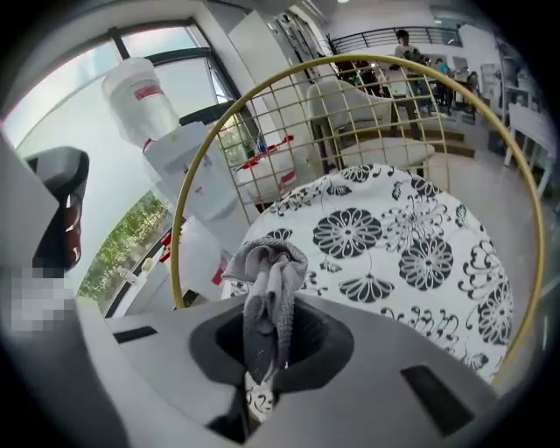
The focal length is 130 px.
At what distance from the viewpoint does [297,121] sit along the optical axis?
1.092 metres

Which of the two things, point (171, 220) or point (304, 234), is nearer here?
point (304, 234)

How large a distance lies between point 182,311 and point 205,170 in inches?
25.01

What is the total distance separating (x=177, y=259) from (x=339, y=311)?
241mm

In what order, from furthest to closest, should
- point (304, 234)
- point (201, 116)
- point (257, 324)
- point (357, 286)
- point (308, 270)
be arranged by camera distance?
point (201, 116) → point (304, 234) → point (308, 270) → point (357, 286) → point (257, 324)

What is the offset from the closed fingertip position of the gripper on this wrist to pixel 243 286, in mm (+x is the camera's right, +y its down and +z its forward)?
(-47, 42, 90)

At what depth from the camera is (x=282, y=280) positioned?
94 millimetres

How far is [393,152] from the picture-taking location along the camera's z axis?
379 millimetres

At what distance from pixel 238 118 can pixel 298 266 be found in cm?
186.9

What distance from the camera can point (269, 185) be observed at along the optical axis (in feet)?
3.303

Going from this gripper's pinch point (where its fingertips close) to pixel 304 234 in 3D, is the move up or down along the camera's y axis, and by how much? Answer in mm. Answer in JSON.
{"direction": "up", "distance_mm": 40}

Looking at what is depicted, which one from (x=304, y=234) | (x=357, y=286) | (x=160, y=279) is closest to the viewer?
(x=357, y=286)

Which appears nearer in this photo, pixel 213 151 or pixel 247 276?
pixel 247 276

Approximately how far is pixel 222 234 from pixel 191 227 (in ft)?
0.769

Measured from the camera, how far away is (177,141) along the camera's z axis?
405 millimetres

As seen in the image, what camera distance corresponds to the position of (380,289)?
14.1 centimetres

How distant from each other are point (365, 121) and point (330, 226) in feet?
2.576

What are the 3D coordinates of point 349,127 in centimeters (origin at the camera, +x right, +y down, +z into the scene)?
(41.1, -57.2, 60.3)

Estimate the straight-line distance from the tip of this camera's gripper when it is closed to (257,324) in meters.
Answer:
0.035

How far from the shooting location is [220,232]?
63.1 centimetres

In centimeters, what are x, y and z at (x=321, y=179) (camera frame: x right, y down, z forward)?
(7.6, -8.1, 21.6)

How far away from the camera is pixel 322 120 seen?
1.281 feet

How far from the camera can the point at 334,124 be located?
0.582m

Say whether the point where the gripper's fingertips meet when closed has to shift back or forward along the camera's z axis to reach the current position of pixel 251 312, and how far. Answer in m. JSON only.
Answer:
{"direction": "back", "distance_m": 0.032}

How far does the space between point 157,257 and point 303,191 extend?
1.073 meters

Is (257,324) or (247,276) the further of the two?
(247,276)

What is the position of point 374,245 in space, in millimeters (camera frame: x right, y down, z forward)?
(147, 28, 174)
